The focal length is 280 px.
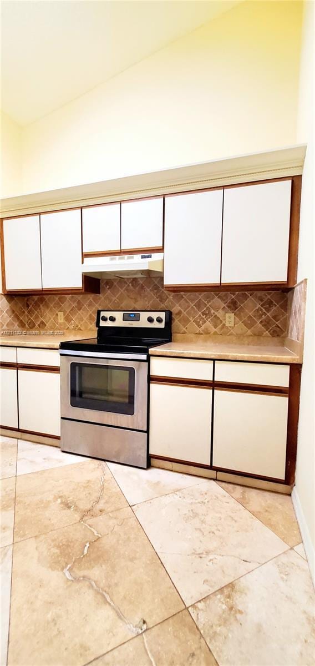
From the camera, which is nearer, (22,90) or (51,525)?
(51,525)

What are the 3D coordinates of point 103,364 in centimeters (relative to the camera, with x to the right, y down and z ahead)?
(-40, 23, 208)

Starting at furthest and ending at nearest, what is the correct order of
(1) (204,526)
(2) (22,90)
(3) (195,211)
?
(2) (22,90) → (3) (195,211) → (1) (204,526)

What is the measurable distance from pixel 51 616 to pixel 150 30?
359cm

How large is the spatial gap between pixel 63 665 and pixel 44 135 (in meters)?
3.81

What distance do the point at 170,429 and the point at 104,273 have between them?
147cm

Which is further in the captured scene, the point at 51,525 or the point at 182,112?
the point at 182,112

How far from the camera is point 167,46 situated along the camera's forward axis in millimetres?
2355

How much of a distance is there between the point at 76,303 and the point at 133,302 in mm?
674

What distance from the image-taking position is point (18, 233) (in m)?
2.73

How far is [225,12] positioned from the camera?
7.02 feet

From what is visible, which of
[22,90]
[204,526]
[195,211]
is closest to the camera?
[204,526]

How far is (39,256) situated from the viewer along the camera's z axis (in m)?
2.67

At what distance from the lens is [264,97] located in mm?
2098

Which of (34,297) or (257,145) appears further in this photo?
(34,297)

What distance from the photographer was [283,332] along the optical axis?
221 centimetres

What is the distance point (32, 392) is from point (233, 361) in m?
1.70

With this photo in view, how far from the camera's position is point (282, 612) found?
1034 millimetres

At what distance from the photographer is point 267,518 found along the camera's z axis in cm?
154

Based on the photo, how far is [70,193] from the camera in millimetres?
2420

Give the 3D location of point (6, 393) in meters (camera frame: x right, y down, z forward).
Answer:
(-1.35, 0.54, 2.53)

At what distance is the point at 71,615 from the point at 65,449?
1.34m

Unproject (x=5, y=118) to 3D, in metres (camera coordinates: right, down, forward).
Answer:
(-1.55, -2.18, 2.88)
